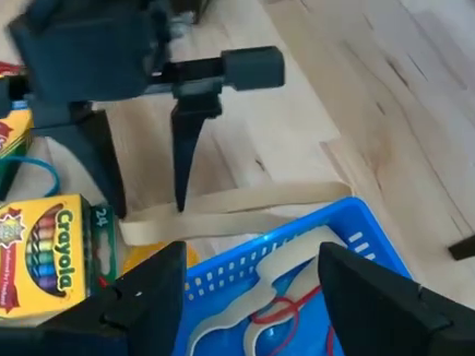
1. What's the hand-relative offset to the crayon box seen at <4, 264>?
Left by 14.4 centimeters, then down by 6.1 centimeters, then forward by 9.3 centimeters
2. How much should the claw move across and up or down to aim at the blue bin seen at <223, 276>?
Left by 0.9 centimeters, then down by 6.8 centimeters
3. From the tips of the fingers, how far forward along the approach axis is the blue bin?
9.1 centimeters
